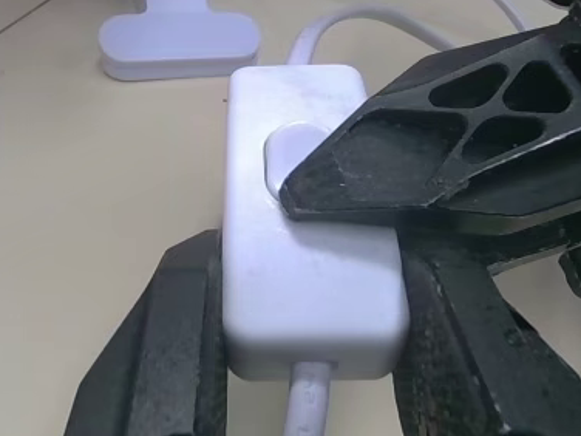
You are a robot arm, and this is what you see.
<question>Locate a switch and estimate the distance from the camera (mm).</question>
<answer>[311, 223], 81 mm</answer>
